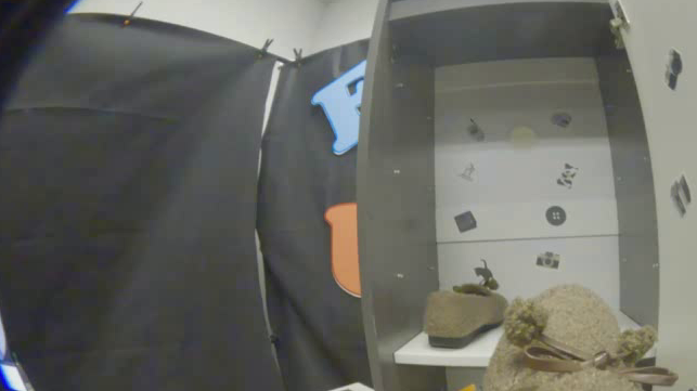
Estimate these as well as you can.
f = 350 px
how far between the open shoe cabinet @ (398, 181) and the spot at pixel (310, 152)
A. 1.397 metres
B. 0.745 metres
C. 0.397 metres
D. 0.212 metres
B.

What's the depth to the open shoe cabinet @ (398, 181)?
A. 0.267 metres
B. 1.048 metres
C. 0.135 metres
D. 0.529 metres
D.

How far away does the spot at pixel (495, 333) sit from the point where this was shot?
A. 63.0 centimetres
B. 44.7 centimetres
B.

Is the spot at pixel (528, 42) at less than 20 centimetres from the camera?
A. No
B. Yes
A.

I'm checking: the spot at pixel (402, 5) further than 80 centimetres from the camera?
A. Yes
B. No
B.

